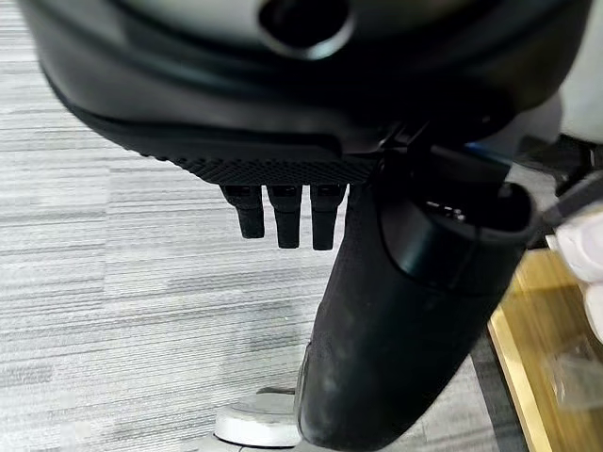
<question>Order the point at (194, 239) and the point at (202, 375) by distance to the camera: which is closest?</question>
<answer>The point at (202, 375).</answer>
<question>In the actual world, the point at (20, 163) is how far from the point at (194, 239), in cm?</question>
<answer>Approx. 38.1 centimeters.</answer>
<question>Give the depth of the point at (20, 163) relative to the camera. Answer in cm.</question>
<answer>Approx. 56.1 centimeters.</answer>
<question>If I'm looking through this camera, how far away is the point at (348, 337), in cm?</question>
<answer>Approx. 6.3 centimeters.</answer>
